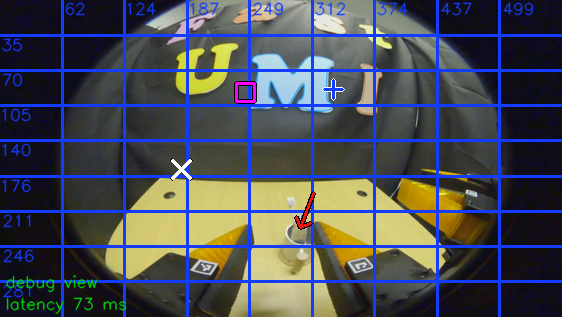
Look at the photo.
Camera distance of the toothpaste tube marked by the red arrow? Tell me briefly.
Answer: 26.8 cm from the camera.
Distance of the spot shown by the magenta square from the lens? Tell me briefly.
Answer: Roughly 58.4 cm from the viewpoint.
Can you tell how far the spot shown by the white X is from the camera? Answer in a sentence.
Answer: Its depth is about 69.1 cm.
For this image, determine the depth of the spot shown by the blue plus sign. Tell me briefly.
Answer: Roughly 59.8 cm from the viewpoint.
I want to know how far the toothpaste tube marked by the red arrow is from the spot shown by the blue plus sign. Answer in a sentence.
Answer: It comes to 65.1 cm.
